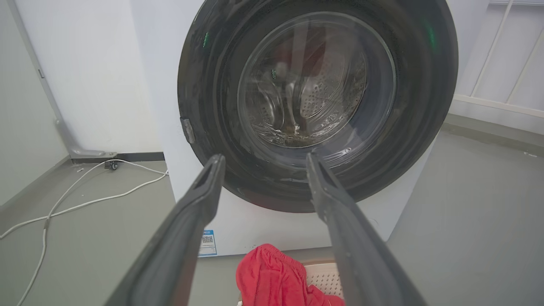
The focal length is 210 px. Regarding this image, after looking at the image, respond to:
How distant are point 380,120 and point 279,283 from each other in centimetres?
40.2

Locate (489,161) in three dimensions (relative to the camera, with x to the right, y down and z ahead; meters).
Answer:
(1.223, 0.091, 1.114)

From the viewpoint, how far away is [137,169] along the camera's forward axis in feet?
3.605

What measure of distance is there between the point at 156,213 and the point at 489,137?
78.14 inches

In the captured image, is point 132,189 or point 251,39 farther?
point 132,189

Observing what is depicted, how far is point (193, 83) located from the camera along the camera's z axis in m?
0.350

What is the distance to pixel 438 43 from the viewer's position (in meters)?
0.339

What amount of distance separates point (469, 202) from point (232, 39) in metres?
1.107

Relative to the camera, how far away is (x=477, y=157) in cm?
115.4

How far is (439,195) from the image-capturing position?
88.5 centimetres

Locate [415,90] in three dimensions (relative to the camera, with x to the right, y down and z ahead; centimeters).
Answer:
(27.2, -10.3, 38.8)

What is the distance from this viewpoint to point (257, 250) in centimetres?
49.0

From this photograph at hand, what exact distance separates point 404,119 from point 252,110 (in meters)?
0.310

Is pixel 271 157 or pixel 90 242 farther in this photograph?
pixel 90 242

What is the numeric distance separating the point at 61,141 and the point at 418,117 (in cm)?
145.5

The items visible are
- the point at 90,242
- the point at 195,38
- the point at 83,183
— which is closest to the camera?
the point at 195,38

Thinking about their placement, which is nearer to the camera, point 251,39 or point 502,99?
point 251,39

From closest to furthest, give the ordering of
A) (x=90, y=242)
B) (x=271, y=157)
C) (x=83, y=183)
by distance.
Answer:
(x=271, y=157), (x=90, y=242), (x=83, y=183)

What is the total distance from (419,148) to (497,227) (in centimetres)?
67.9

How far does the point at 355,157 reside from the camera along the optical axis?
0.468 meters

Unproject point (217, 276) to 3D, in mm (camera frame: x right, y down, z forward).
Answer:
(-156, 380, 595)

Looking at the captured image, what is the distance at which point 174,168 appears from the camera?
455 millimetres

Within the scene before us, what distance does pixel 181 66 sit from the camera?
33.9cm
